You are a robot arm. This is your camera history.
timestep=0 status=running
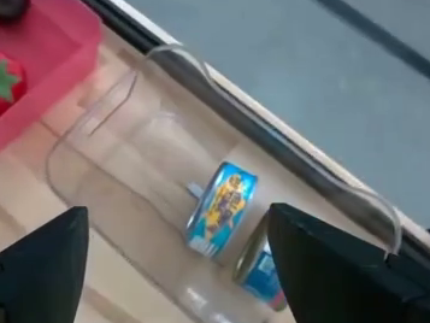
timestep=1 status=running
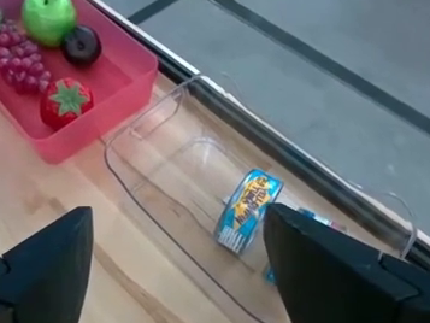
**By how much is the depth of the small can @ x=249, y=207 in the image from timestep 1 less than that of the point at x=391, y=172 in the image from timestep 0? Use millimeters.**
1107mm.

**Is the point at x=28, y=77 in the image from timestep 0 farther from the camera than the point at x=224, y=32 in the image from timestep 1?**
No.

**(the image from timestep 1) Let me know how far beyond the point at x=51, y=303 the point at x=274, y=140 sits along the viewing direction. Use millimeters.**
439mm.

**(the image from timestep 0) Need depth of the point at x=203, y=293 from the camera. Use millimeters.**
384mm.

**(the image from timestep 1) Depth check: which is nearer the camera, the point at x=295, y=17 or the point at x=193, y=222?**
The point at x=193, y=222.

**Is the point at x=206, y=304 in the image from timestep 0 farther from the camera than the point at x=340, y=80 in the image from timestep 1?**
No.

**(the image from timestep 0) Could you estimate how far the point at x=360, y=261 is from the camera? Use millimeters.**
78mm.

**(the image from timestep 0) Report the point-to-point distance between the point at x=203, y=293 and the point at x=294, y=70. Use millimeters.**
1266mm.

